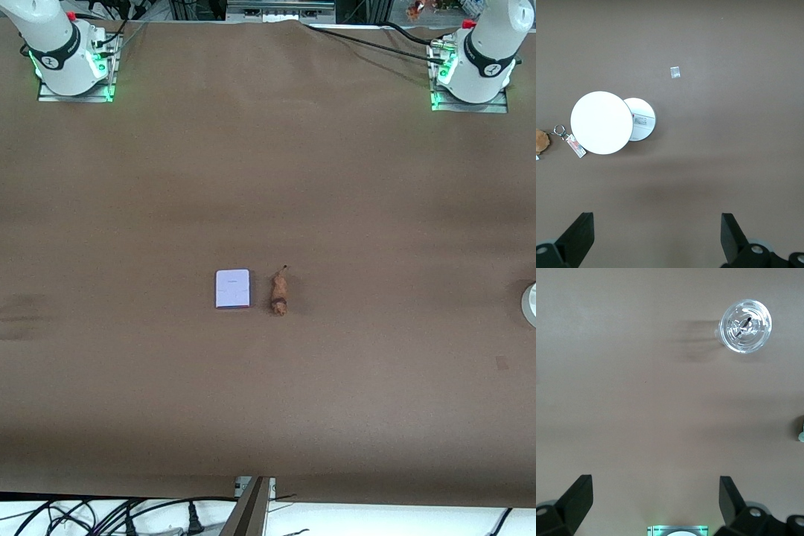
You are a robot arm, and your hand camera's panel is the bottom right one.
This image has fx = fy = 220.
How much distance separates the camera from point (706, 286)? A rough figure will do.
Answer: 0.52 m
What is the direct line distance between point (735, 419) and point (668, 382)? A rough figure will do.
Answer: 0.22 m
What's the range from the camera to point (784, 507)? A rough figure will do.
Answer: 0.68 m
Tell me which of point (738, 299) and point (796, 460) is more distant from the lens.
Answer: point (796, 460)
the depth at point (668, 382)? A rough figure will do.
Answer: 0.58 m
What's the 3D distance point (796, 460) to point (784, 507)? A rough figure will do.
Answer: 0.17 m
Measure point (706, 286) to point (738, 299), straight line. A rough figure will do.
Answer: 0.08 m
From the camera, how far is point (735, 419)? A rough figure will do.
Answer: 0.61 m
